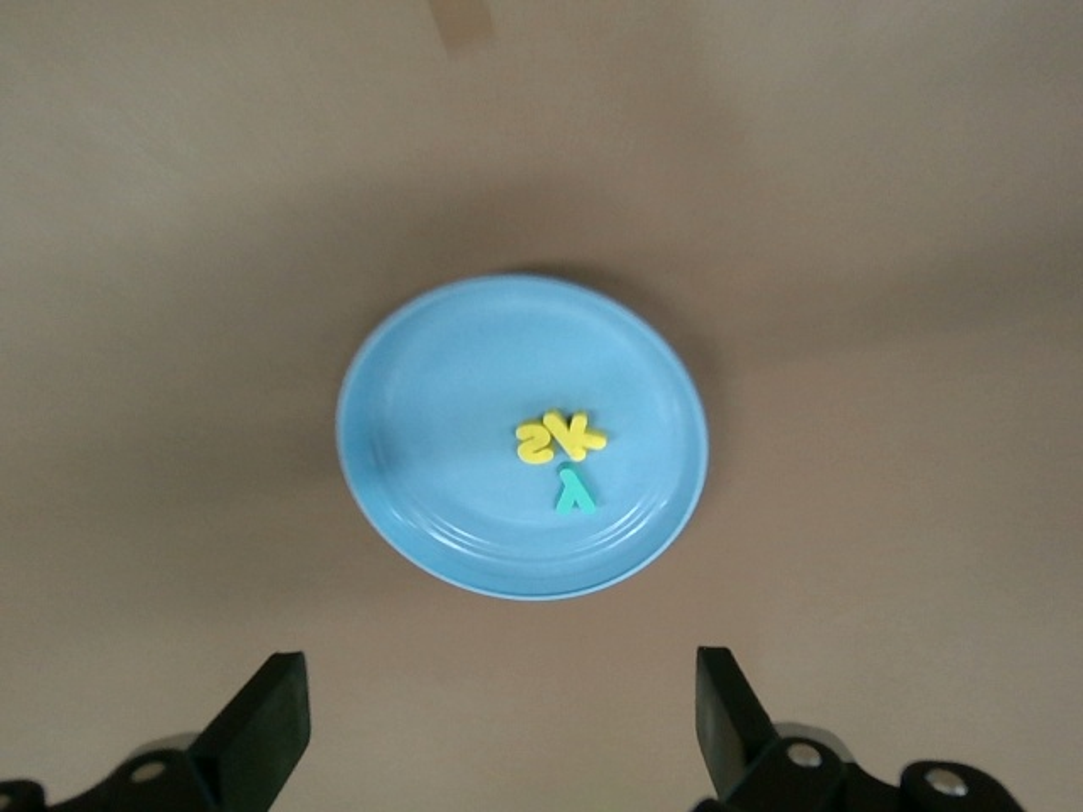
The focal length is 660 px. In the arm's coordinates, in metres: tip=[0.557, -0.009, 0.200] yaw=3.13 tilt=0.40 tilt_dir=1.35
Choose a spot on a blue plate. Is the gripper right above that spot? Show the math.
Blue plate: pixel (425, 406)
Going straight down, the gripper lands at: (559, 351)
Gap right in the image ≈ -0.075 m
Gap up in the image ≈ -0.034 m
Image right, in the arm's axes = (cos(yaw), sin(yaw)) = (cos(3.13), sin(3.13)) = (-1.000, 0.012)
Image up, in the arm's axes = (-sin(yaw), cos(yaw)) = (-0.012, -1.000)
Move = gap right × image right + gap up × image up = -0.075 × (-1.000, 0.012) + (-0.034) × (-0.012, -1.000) = (0.075, 0.033) m
New position = tip + move = (0.557, -0.009) + (0.075, 0.033) = (0.632, 0.024) m
Distance to move = √(0.075² + 0.033²) = 0.082 m
Lined up (within 0.02 m)? 0.082 ≥ 0.02, so no
